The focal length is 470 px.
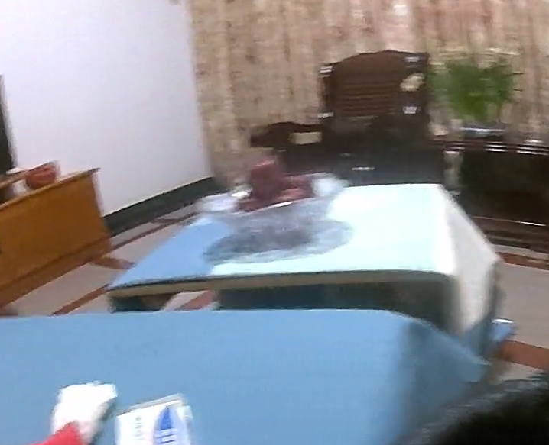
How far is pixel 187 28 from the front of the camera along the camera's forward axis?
4.079 m

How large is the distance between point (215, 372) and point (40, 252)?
2.783 meters

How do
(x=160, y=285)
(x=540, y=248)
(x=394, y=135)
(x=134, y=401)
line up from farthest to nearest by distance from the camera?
(x=394, y=135) → (x=540, y=248) → (x=160, y=285) → (x=134, y=401)

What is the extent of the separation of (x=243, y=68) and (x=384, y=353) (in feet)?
11.887

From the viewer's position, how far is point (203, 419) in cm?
38.7

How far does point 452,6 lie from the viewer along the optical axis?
8.111 feet

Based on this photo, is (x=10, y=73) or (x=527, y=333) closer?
(x=527, y=333)

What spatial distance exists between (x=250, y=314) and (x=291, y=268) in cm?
14.7

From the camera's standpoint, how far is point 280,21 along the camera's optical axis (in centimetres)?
339.3

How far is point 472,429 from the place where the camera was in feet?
0.918

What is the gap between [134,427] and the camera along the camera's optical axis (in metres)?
0.341

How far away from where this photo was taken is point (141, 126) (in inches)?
150.25

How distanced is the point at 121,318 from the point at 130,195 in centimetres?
329.1

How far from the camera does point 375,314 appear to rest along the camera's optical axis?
523 mm

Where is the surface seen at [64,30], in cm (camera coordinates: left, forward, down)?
(164.4, 320.4, -158.2)

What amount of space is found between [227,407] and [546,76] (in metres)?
2.575

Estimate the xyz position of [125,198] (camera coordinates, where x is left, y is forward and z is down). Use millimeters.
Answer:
(1219, 3735, -238)

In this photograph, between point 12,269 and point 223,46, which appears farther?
point 223,46

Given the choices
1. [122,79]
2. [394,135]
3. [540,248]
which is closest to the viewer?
[540,248]

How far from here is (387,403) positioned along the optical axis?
0.366 meters

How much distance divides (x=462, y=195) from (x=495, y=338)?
1.294m

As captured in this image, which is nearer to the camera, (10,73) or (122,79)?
(10,73)

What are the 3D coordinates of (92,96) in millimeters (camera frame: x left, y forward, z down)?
(1429, 3443, -1053)
